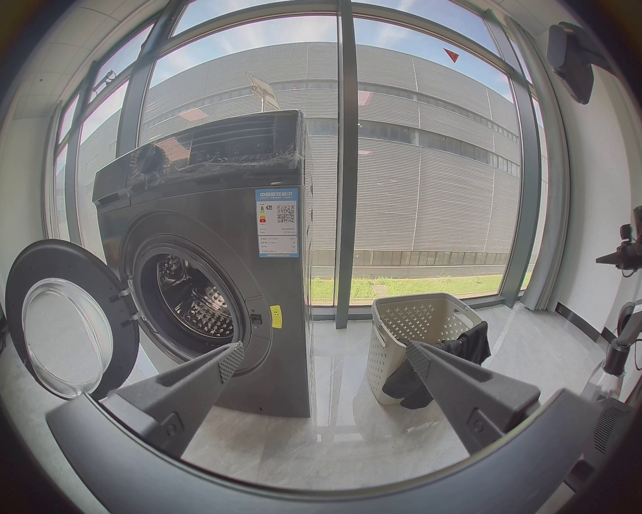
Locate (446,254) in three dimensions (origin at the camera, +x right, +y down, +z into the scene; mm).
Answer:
(834, -20, 1005)

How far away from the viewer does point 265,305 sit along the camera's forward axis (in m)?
0.326

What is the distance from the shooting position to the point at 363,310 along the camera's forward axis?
106.9 centimetres

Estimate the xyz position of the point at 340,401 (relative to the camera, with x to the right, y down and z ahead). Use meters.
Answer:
(0.076, 0.563, 0.561)

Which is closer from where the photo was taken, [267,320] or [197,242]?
[197,242]

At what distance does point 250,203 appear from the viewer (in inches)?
10.26

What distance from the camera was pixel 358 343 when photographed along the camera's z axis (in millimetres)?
875

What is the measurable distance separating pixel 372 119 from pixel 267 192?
866 millimetres

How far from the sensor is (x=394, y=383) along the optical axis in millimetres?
395

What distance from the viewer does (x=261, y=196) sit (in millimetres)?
258

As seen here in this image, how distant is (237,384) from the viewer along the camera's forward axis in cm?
40.9

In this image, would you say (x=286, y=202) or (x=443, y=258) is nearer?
(x=286, y=202)

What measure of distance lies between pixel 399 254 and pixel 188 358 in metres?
1.109

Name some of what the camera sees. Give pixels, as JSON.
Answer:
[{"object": "drum", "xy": [190, 306]}]

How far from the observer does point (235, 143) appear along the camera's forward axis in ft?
0.742

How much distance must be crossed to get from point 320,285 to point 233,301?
0.747m

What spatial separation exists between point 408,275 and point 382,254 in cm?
24.4
